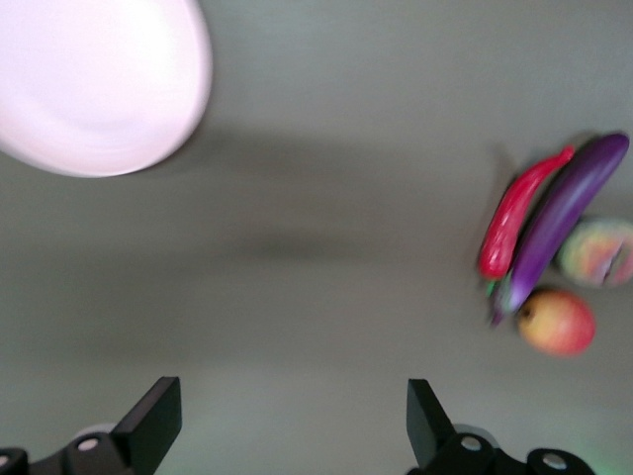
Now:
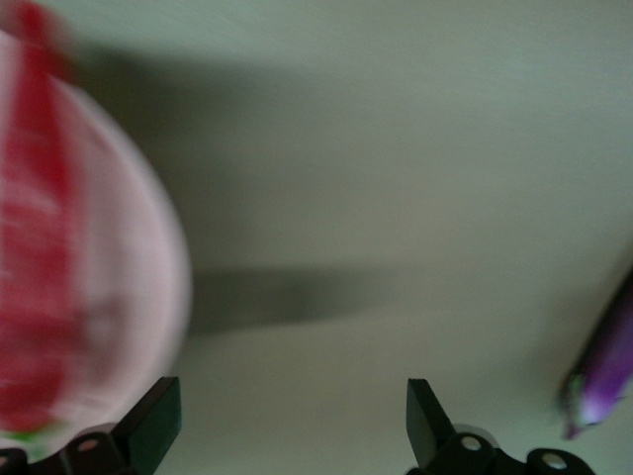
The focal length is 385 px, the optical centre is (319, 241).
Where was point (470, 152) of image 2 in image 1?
[402, 37]
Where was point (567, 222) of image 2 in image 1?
[491, 104]
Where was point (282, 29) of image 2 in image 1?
out of view
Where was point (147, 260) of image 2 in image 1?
[206, 64]
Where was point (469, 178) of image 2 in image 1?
[403, 55]
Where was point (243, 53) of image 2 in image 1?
out of view
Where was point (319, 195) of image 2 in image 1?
[302, 51]
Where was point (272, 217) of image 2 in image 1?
[275, 61]
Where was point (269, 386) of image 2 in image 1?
[270, 182]
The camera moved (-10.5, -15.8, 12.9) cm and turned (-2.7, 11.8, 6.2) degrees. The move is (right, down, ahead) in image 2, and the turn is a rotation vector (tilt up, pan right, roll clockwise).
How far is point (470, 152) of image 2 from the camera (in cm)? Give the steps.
Match in image 1: (402, 37)
Lens distortion: small
Corrected for the turn = (402, 37) rotated by (2.7, -11.8, -6.2) degrees = (299, 13)
Shift in x = 299 - 470 = -171 px
Pixels from centre = 299 - 319 = -20 px
Depth = (focal length * move right - pixels from centre * move ahead) / shift = (385 * (-10.5) - (-20) * 12.9) / (-171) = (-4042.5 - (-258)) / (-171) = -3784.5 / (-171) = 22.1 cm
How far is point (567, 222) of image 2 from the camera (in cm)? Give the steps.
Match in image 1: (491, 104)
Lens distortion: small
Corrected for the turn = (491, 104) rotated by (2.7, -11.8, -6.2) degrees = (389, 80)
Shift in x = 389 - 567 = -178 px
Pixels from centre = 389 - 319 = 70 px
Depth = (focal length * move right - pixels from centre * move ahead) / shift = (385 * (-10.5) - 70 * 12.9) / (-178) = (-4042.5 - 903) / (-178) = -4945.5 / (-178) = 27.8 cm
